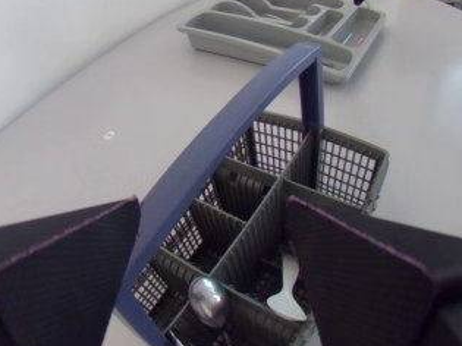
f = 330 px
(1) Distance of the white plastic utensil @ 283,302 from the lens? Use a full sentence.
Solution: The distance between the camera and the white plastic utensil @ 283,302 comes out to 195 millimeters.
